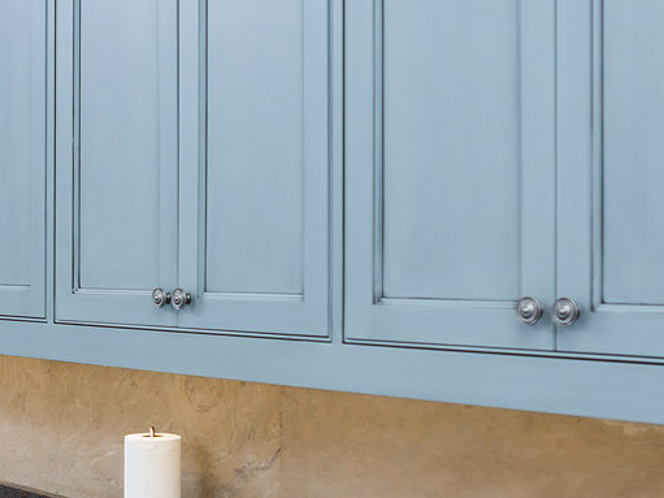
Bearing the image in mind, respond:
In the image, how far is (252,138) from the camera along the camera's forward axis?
1.72m

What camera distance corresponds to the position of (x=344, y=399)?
2.03 meters

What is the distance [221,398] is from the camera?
2247 millimetres

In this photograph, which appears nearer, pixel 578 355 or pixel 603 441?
pixel 578 355

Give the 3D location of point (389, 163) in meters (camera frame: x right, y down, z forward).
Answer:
(0.07, -0.11, 1.55)

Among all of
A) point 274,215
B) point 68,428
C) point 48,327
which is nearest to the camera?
point 274,215

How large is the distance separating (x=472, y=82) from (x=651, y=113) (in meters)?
0.23

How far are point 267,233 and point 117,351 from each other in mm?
402

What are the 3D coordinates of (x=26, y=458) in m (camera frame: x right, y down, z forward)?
(-0.69, 0.48, 2.70)

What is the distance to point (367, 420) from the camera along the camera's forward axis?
2.00 m

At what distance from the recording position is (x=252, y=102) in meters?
1.72

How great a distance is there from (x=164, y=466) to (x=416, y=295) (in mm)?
822

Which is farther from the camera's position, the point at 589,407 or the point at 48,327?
the point at 48,327

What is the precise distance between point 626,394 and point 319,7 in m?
0.65

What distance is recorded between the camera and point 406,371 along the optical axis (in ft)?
5.03

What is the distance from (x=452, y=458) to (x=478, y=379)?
1.49ft

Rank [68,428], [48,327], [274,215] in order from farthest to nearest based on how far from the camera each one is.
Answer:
[68,428], [48,327], [274,215]

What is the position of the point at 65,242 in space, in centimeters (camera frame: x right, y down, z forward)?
(-45, -1, 203)

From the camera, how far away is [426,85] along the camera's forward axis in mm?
1509

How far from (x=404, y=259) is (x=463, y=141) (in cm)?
17

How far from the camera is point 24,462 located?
2.71 metres

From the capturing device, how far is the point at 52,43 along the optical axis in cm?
206

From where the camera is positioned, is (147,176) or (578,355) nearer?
(578,355)
